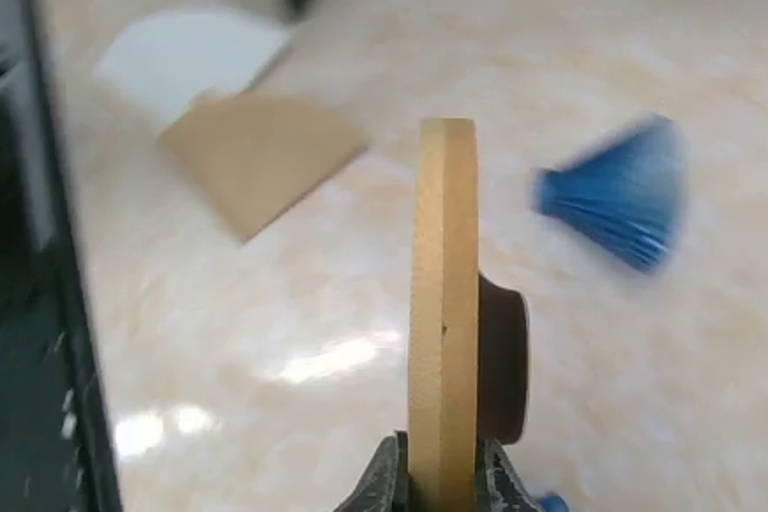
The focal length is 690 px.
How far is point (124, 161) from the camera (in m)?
0.522
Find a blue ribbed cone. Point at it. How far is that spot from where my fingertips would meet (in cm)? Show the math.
Where the fingertips would meet: pixel (448, 454), depth ≈ 14.9 cm
Blue ribbed cone: pixel (620, 195), depth ≈ 42.6 cm
Forward = object depth - fingertip depth = 42.6 - 14.9 = 27.7 cm
Right of the fingertips ≈ 9.9 cm
Down from the fingertips ≈ -12.2 cm
Distance = √(forward² + right² + down²) = √(27.7² + 9.9² + (-12.2)²) = 31.8 cm
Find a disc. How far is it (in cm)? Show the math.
Pixel: (444, 256)
Opposite edges: (408, 367), (477, 367)
Apparent size = 477 - 408 = 69 px
Real size ≈ 1.2 cm
Distance from the camera = focal length · real size / apparent size = 690 · 1.2 / 69 = 12.0 cm
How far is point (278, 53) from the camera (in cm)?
55.5
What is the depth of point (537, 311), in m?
0.451
